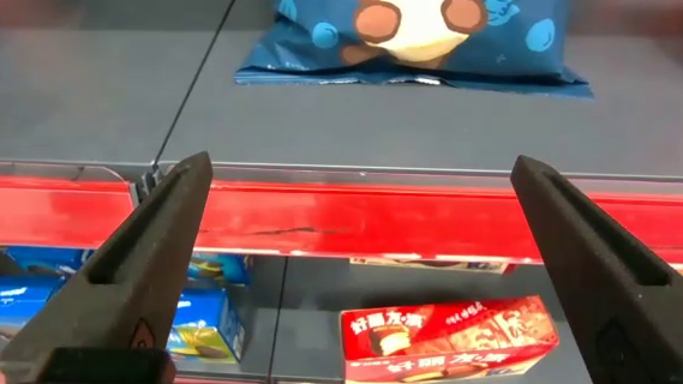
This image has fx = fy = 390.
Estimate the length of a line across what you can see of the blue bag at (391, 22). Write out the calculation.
Physical size ≈ 15.9 cm
Edges: (276, 18), (564, 29)
Apparent size = √((564 − 276)² + (29 − 18)²) = 288 px
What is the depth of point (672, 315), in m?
0.07
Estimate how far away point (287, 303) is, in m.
0.55
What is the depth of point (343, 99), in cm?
22.5
